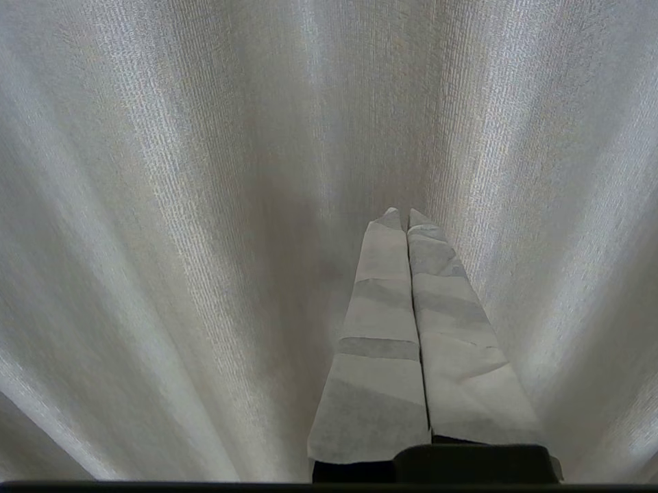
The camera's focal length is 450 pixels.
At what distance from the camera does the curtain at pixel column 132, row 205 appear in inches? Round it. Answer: 23 in
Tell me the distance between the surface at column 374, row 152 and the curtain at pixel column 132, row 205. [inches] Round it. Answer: 12 in
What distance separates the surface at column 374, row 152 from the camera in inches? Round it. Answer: 21 in
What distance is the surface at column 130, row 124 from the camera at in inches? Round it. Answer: 20 in
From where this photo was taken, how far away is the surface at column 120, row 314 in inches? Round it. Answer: 27 in
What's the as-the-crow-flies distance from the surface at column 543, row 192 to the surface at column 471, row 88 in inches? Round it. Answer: 7 in
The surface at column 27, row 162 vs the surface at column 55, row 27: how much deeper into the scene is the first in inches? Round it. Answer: 4 in
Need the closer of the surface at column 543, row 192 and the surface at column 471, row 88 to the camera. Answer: the surface at column 471, row 88
